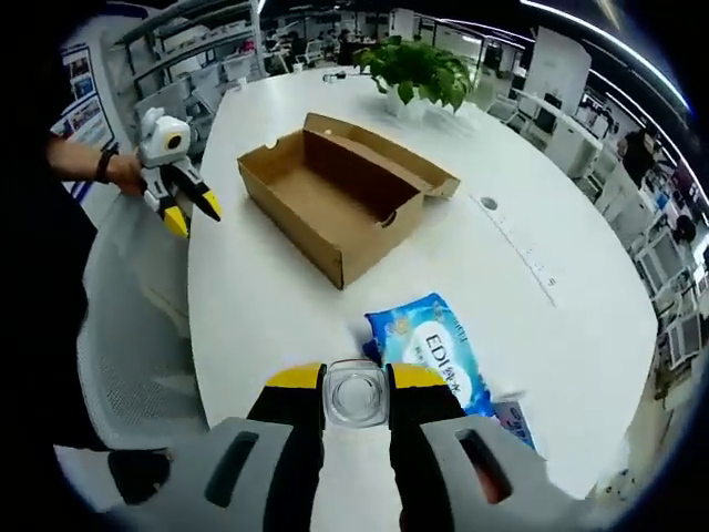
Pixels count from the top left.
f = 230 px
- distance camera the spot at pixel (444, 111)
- It's about 741 millimetres away.
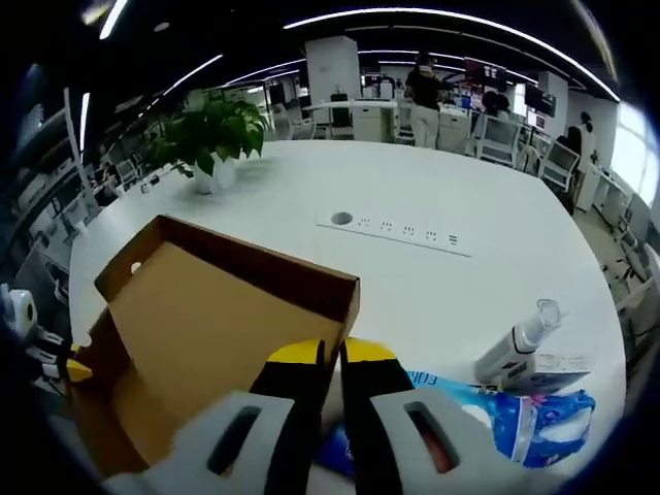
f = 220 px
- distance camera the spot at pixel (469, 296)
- It's about 252 millimetres away.
